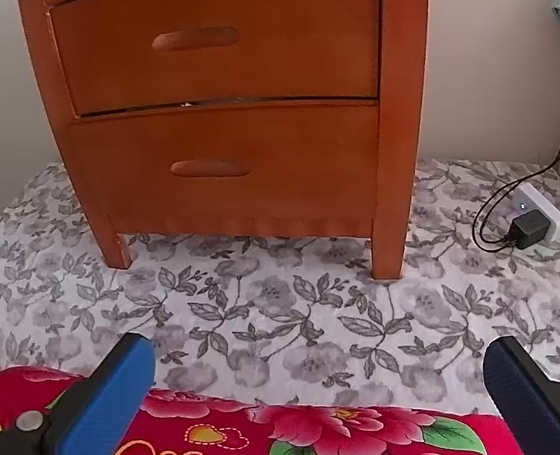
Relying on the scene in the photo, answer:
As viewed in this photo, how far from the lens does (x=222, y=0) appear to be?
0.350m

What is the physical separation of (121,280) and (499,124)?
795mm

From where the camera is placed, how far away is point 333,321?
0.511m

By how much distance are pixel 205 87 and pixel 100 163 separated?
0.186 meters

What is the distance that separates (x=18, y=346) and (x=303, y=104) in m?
0.554

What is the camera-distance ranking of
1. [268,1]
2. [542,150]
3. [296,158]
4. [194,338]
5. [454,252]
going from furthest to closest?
[542,150] > [454,252] > [194,338] > [296,158] > [268,1]

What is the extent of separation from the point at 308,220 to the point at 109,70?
31.4cm

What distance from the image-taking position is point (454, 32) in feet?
2.096

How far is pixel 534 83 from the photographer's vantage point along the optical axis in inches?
25.89

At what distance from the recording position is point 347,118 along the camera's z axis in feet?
1.318

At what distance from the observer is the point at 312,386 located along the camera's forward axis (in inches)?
17.34

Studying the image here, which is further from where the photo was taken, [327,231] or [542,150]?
[542,150]

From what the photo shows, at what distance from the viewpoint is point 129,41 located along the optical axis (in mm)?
389

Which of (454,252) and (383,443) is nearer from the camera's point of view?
(383,443)

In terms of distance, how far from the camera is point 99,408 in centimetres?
8.4

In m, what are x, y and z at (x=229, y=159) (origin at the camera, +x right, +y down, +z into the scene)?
(-0.059, -0.078, 0.454)

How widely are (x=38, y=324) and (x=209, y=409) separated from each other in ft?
1.483

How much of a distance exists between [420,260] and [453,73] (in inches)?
15.65

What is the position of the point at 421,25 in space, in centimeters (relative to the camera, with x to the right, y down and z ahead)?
(13.5, -19.8, 33.3)

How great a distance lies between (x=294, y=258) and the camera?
24.03 inches

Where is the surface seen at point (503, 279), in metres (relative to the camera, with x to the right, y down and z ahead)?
(0.333, 0.080, 0.523)

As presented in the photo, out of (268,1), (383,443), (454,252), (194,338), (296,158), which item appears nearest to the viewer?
(383,443)

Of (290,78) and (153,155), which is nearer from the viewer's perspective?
(290,78)
